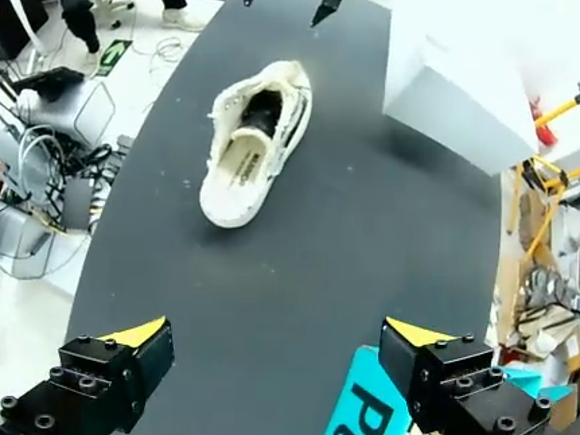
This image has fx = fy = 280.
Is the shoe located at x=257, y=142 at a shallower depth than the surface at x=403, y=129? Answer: Yes.
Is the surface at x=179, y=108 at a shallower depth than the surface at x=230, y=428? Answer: No.
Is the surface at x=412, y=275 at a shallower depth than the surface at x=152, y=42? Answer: Yes.
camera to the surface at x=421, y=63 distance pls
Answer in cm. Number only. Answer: 33.9
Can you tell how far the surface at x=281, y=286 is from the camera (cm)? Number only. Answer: 35.9
